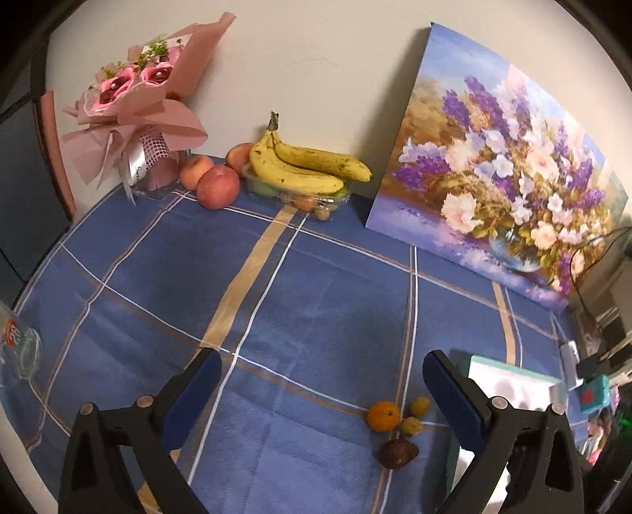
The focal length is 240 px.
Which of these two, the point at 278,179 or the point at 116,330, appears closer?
the point at 116,330

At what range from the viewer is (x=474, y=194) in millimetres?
326

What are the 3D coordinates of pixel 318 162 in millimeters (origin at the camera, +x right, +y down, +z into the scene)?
(-2, -188, 367)

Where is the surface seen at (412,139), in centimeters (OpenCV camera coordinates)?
(14.1, -20.9, 30.5)

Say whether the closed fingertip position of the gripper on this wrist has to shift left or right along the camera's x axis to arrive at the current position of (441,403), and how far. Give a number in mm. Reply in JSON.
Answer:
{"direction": "right", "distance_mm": 52}

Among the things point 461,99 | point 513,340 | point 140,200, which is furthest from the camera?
point 140,200

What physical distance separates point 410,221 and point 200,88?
508 millimetres

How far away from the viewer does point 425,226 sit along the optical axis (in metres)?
0.385

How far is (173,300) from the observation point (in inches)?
10.30

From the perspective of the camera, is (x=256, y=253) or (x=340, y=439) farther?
(x=256, y=253)

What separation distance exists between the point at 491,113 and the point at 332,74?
27.0cm

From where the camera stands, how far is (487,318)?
13.30 inches

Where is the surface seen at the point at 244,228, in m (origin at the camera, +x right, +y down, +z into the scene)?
(-0.116, -0.076, 0.358)

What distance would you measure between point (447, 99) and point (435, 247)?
0.260 m

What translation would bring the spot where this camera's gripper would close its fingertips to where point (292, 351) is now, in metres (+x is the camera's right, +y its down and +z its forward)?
(-0.030, 0.047, 0.128)

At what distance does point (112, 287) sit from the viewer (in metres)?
0.247

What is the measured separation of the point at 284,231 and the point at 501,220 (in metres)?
0.381

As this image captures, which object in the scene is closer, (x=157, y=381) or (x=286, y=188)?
(x=157, y=381)

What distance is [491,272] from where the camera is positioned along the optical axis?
396mm

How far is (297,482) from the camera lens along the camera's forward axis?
0.567ft

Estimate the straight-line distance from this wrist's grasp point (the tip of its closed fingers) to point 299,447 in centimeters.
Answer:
15.0

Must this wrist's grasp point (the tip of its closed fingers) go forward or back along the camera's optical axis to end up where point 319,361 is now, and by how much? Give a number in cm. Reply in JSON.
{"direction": "forward", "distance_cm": 12.7}

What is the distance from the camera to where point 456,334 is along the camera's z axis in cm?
30.9

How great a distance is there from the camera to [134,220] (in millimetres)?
327

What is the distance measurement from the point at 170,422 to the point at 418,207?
1.349 feet

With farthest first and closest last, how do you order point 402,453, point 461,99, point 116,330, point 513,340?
point 513,340 → point 461,99 → point 116,330 → point 402,453

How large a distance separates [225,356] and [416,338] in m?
0.236
